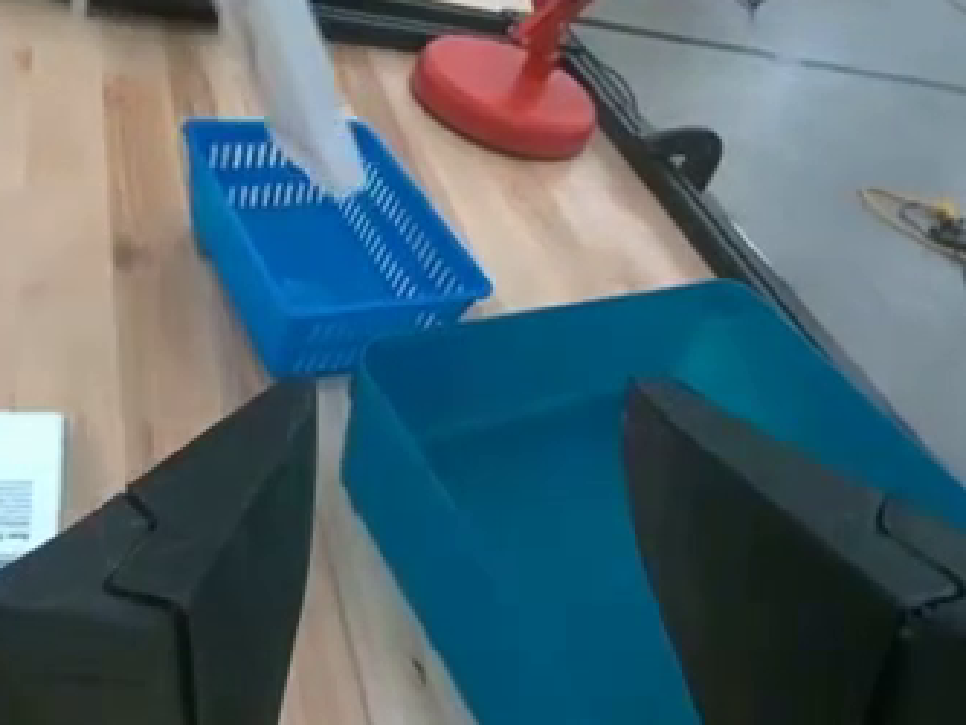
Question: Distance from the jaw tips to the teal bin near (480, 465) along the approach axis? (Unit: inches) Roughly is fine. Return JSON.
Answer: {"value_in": 11}

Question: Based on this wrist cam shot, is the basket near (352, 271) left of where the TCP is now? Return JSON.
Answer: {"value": true}

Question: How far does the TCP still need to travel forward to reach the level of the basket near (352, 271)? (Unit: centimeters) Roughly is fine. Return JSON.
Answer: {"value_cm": 40}

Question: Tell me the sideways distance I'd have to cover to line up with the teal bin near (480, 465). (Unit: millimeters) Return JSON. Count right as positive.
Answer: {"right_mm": 34}

